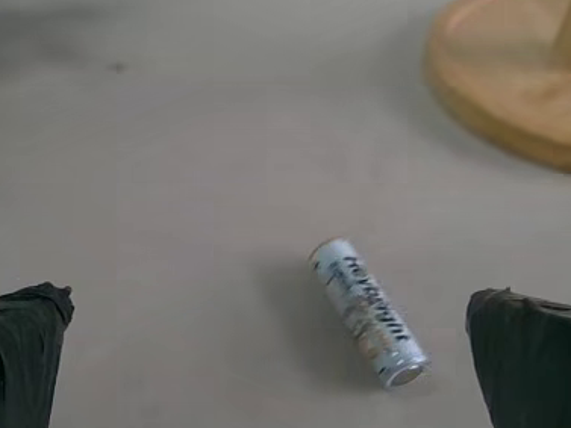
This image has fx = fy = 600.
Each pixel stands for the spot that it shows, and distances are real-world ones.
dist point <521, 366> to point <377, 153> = 6.4 inches
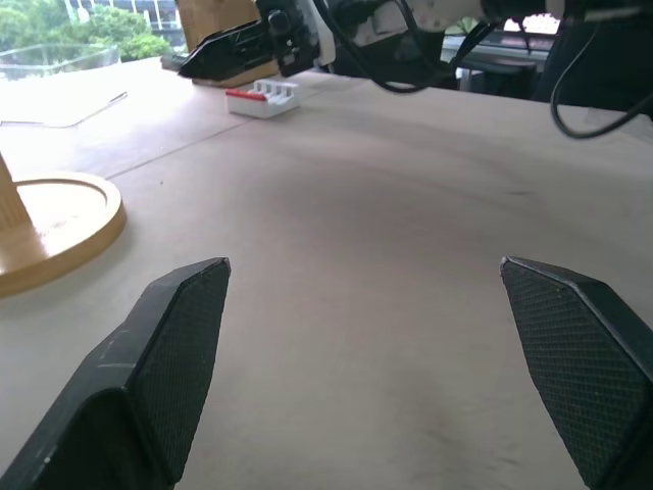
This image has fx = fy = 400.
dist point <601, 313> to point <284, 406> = 4.3 inches
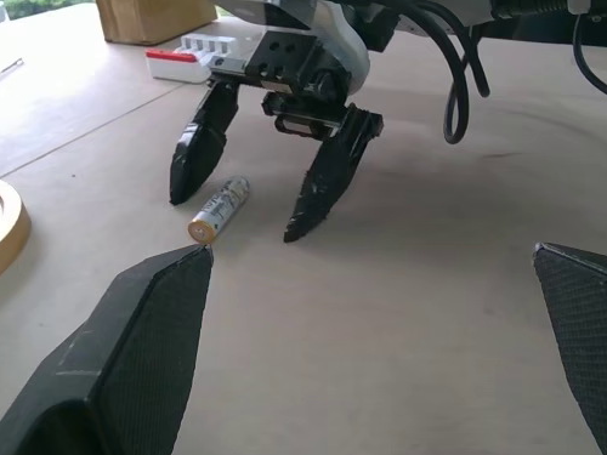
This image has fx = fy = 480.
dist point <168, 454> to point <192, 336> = 0.8 inches
